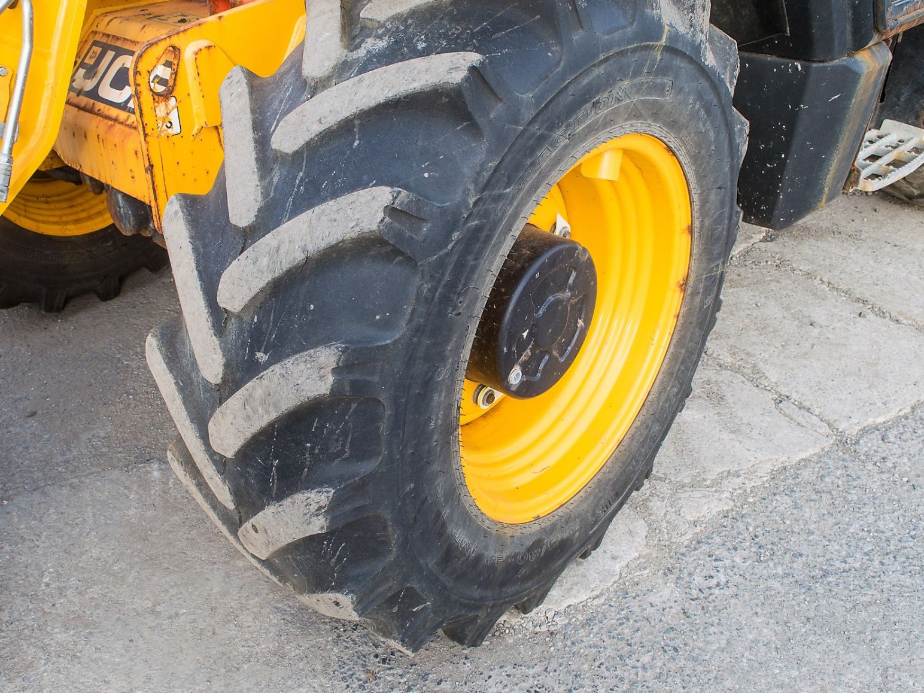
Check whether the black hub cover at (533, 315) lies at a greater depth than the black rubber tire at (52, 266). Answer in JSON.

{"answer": false}

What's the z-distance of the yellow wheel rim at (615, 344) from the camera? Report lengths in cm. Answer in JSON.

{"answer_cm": 211.9}

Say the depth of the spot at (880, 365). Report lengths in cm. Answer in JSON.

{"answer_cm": 267.3}

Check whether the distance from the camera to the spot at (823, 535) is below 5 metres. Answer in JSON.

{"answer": true}

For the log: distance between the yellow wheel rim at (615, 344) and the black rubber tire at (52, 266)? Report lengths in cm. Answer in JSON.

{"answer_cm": 144.4}

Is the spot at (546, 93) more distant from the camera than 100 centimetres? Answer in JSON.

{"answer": true}

